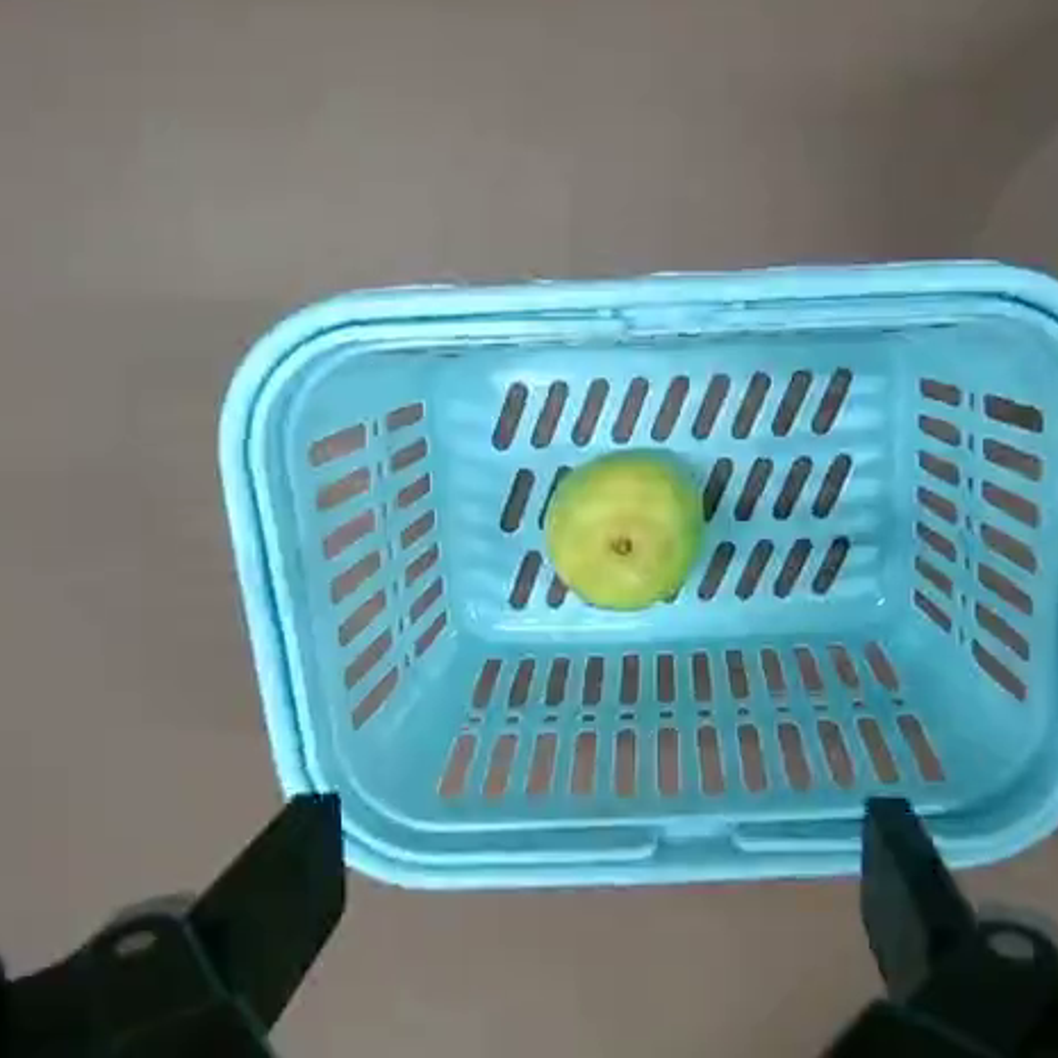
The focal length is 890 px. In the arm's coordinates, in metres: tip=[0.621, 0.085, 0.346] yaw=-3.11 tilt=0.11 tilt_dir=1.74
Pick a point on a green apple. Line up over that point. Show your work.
Green apple: at (622, 522)
Spot straight below the gripper: (638, 493)
Error right in the picture ~ -0.007 m
Error up in the picture ~ -0.013 m
Picture right, in the arm's axes = (cos(yaw), sin(yaw)) = (cos(-3.11), sin(-3.11)) = (-1.000, -0.032)
Picture up, in the arm's axes = (-sin(yaw), cos(yaw)) = (0.032, -1.000)
Move = error right * picture right + error up * picture up = -0.007 * (-1.000, -0.032) + (-0.013) * (0.032, -1.000) = (0.007, 0.013) m
Target = tip + move = (0.621, 0.085) + (0.007, 0.013) = (0.628, 0.098) m
Length of the move = sqrt(0.007**2 + 0.013**2) = 0.015 m
Lined up already (within 0.02 m)? 0.015 < 0.02, so yes
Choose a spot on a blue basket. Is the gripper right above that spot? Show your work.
Blue basket: at (906, 433)
Spot straight below the gripper: (638, 493)
Error right in the picture ~ 0.145 m
Error up in the picture ~ 0.020 m
Picture right, in the arm's axes = (cos(yaw), sin(yaw)) = (cos(-3.11), sin(-3.11)) = (-1.000, -0.032)
Picture up, in the arm's axes = (-sin(yaw), cos(yaw)) = (0.032, -1.000)
Move = error right * picture right + error up * picture up = 0.145 * (-1.000, -0.032) + 0.020 * (0.032, -1.000) = (-0.144, -0.025) m
Target = tip + move = (0.621, 0.085) + (-0.144, -0.025) = (0.477, 0.060) m
Length of the move = sqrt((-0.144)**2 + (-0.025)**2) = 0.146 m
Lined up (within 0.02 m)? 0.146 >= 0.02, so no
